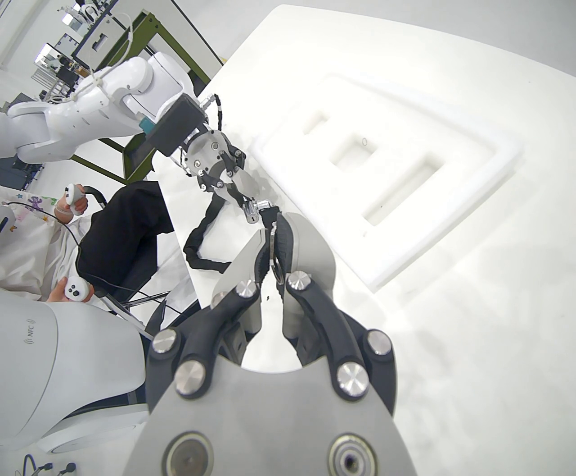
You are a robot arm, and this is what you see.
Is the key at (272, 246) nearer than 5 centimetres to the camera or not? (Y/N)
N
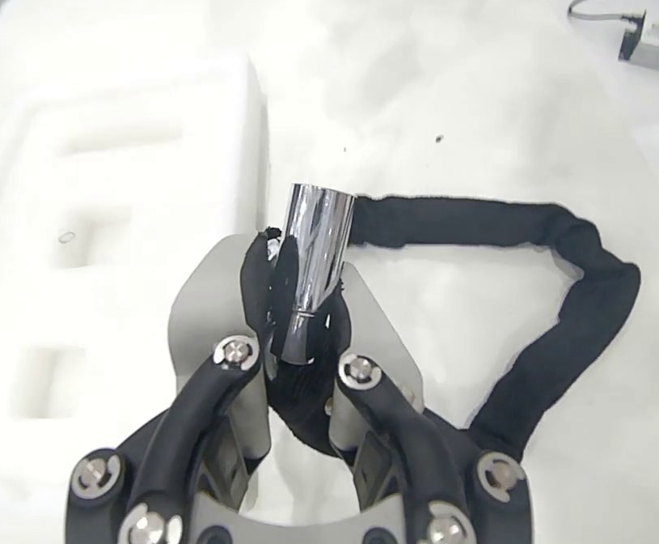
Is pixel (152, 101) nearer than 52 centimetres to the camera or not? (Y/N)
Y
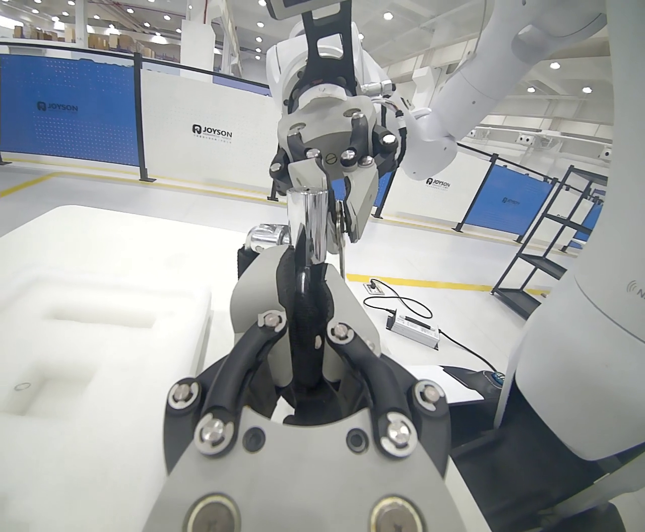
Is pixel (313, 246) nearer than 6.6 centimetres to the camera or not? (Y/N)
N
